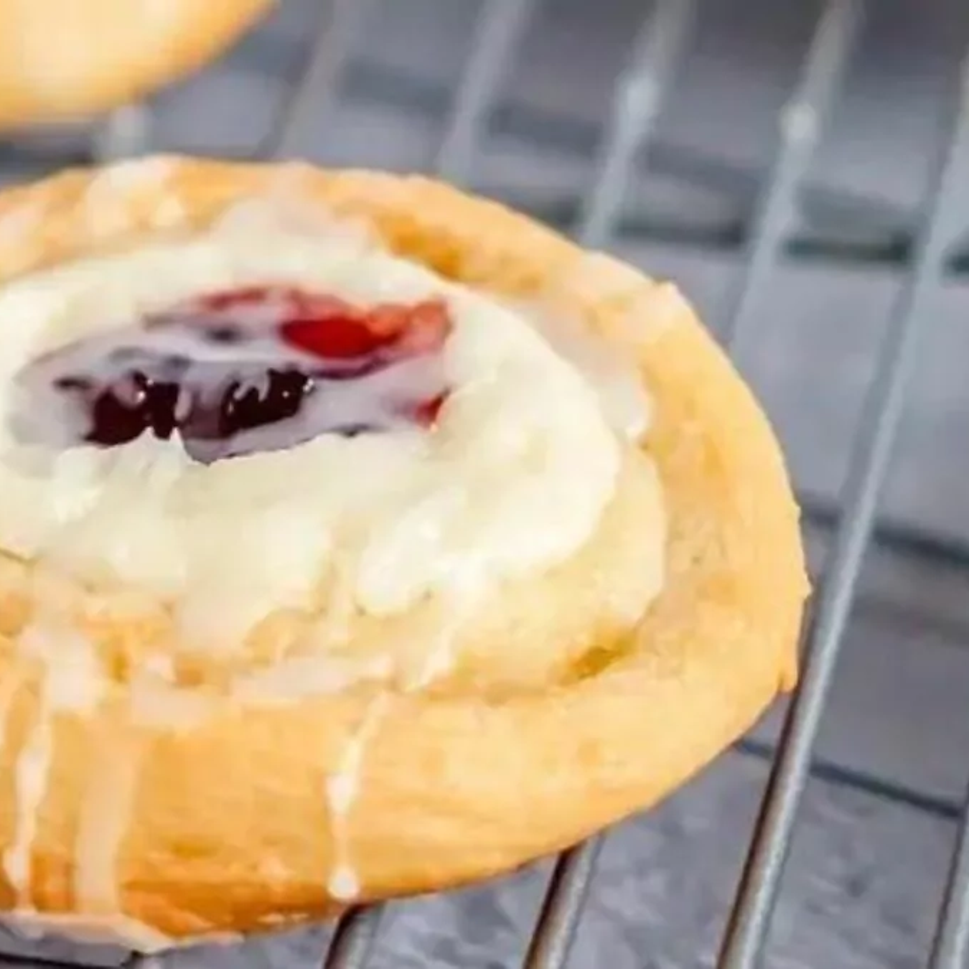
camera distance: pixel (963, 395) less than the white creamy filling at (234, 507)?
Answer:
No
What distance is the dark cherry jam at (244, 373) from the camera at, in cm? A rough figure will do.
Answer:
33 centimeters
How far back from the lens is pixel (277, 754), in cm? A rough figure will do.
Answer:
30 centimeters
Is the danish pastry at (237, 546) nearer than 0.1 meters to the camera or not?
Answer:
No
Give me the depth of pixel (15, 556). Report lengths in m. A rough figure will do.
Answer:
0.32 meters
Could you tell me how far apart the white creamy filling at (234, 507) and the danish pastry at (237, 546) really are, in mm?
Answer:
4 millimeters
